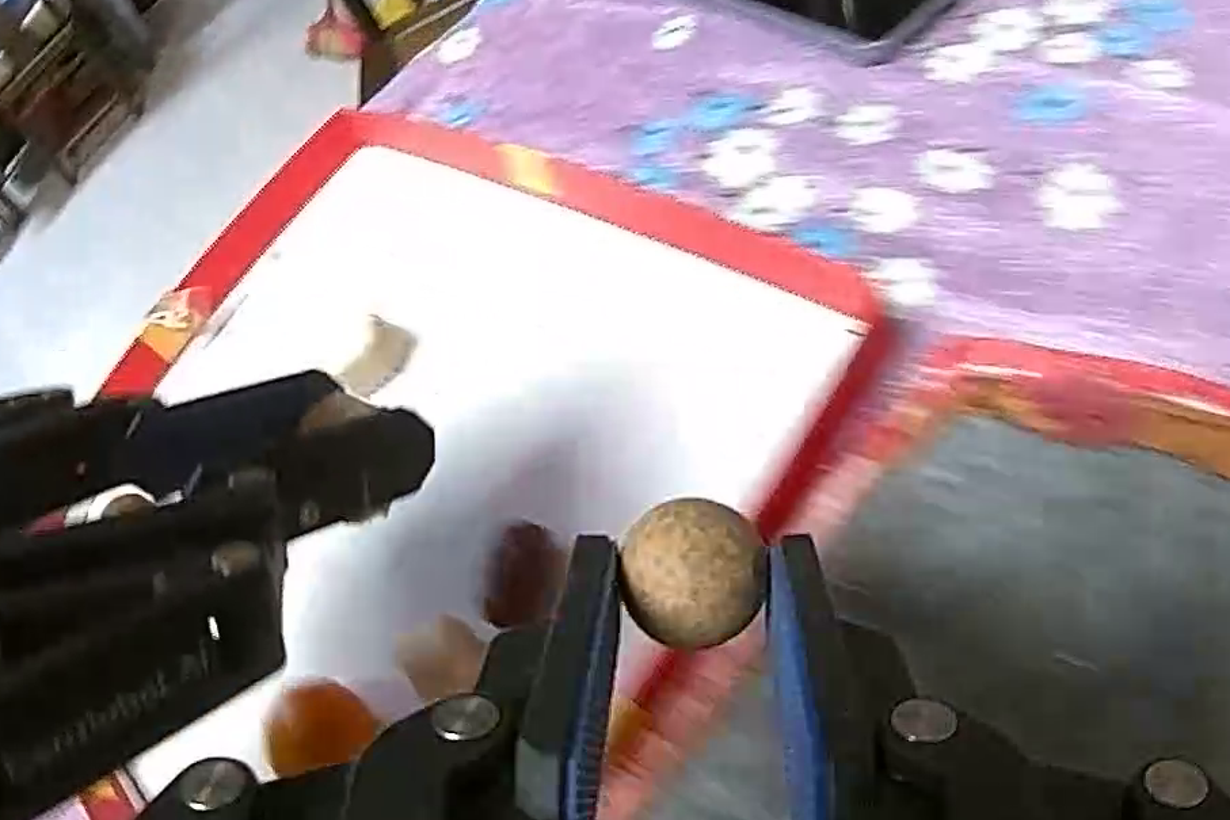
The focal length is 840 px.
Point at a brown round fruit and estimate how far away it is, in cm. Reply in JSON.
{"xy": [692, 560], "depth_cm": 11.3}
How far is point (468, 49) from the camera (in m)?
0.365
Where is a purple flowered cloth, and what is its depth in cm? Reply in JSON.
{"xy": [1090, 161], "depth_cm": 23.4}
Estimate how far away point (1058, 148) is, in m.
0.241
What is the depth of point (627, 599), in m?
0.116
